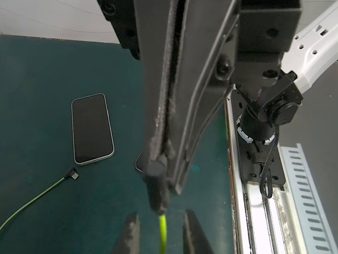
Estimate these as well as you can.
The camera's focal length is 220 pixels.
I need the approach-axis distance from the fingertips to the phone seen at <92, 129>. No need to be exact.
0.30m
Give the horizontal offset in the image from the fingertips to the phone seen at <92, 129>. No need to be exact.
left by 0.13m
